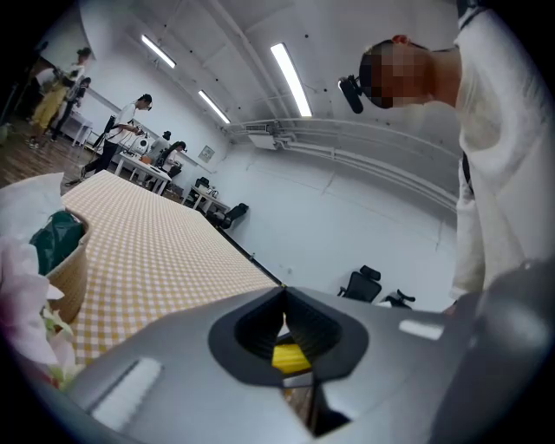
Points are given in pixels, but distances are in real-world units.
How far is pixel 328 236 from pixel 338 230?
0.221 meters

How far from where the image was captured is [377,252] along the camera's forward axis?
1878 mm

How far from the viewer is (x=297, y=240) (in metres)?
2.509

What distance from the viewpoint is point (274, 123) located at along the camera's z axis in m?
2.871

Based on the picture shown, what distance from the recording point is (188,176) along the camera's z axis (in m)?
3.997

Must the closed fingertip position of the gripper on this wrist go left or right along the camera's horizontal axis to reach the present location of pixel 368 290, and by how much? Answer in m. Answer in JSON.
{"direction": "right", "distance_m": 1.321}

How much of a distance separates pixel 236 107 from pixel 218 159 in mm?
2119

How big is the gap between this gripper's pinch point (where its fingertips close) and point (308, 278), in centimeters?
236.5

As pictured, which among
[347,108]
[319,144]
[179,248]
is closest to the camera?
[179,248]

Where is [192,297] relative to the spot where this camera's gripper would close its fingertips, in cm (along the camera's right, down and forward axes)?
(-21.2, 12.9, 14.1)

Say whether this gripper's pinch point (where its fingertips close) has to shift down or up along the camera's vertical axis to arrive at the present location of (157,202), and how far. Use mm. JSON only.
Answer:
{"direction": "up", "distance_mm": 163}

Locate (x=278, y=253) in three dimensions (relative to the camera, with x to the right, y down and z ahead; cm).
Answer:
(-1.2, 65.7, 256.8)

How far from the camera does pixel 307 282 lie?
7.168 ft

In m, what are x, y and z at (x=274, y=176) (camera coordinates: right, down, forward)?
(-0.128, -1.156, 3.296)

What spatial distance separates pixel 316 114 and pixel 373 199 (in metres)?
2.236

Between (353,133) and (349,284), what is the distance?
2.723 m

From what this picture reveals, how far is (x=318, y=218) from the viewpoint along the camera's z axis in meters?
2.482

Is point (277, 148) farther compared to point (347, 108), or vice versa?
point (277, 148)

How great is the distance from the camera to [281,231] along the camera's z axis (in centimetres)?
270.8

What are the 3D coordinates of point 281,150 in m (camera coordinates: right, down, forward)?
(0.058, -2.063, 3.556)

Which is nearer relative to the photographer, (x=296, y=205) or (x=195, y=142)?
(x=296, y=205)

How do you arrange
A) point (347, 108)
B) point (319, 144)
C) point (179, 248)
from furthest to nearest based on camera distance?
point (319, 144)
point (347, 108)
point (179, 248)

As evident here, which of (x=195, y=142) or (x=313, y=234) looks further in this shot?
(x=195, y=142)

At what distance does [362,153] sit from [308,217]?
80.04 inches

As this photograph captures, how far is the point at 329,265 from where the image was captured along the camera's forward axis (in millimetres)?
2133

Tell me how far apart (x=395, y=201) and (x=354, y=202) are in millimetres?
806

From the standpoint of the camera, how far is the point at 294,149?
2808mm
